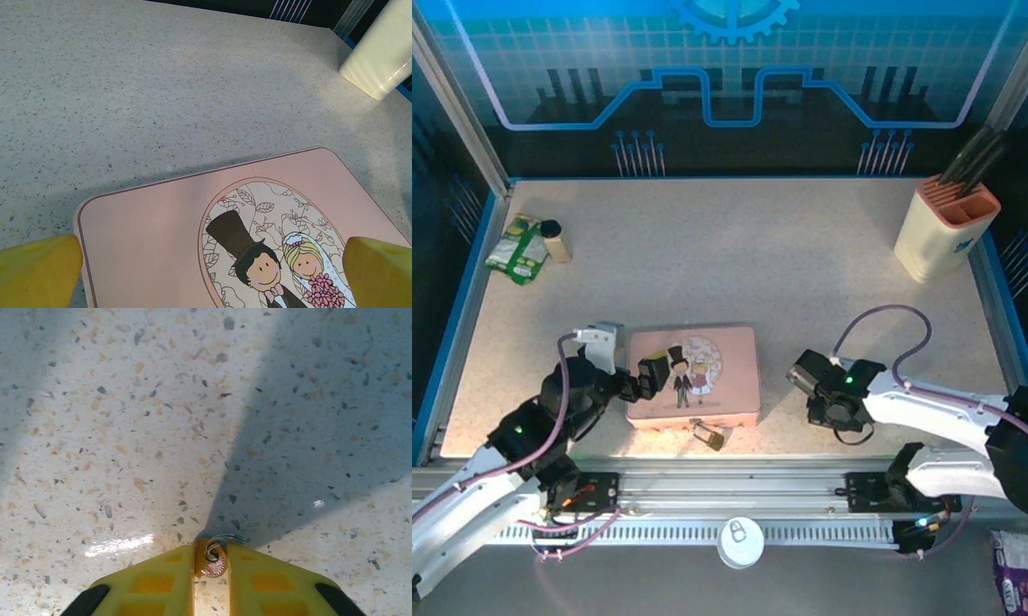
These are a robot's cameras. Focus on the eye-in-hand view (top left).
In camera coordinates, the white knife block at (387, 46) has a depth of 519 millimeters.
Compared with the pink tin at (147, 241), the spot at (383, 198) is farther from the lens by 223 millimeters.
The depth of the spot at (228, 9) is 656 millimeters.
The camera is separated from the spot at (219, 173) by 205 millimeters.
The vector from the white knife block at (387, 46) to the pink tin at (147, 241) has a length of 600 millimeters.
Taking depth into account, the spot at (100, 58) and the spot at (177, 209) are 307 millimeters apart.
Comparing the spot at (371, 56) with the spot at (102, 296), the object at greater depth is the spot at (371, 56).
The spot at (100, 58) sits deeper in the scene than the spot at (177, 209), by 210 millimeters.
